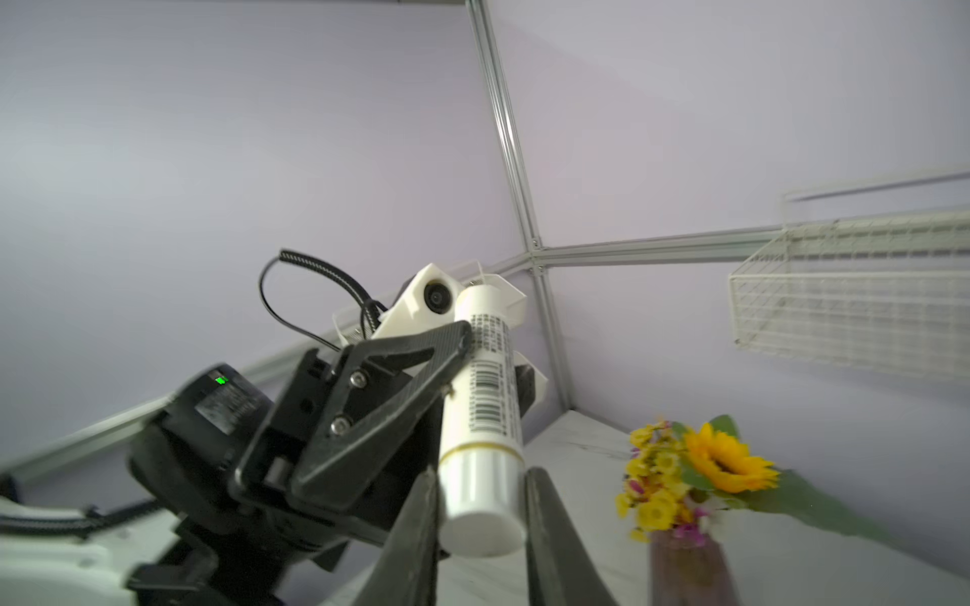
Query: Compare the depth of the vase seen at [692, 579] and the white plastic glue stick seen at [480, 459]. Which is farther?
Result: The vase
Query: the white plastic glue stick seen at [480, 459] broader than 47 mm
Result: No
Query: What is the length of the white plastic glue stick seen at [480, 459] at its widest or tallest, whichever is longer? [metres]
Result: Around 0.093 m
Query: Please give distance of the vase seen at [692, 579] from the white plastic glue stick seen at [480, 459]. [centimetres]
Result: Around 41.4 cm
